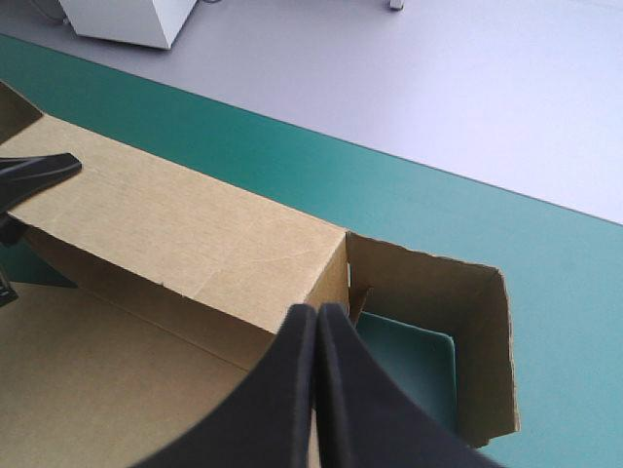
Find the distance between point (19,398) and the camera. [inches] It's roughly 18.1 in from the lens.
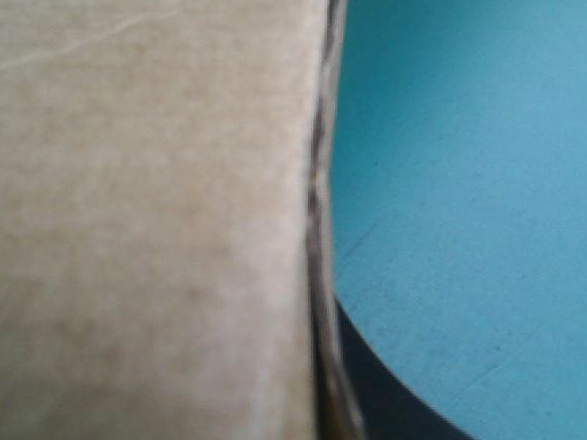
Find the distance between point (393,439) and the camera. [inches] It's roughly 2.6 in from the lens.
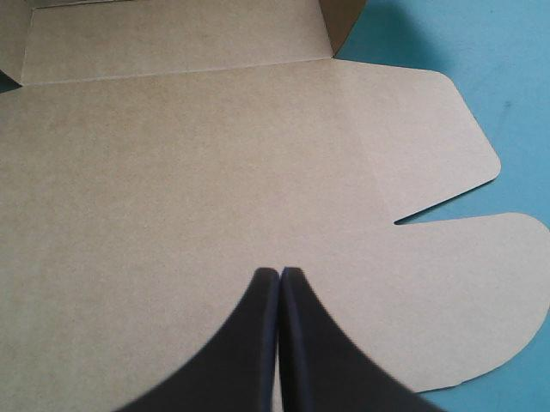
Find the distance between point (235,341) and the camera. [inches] It's roughly 3.2 in from the lens.
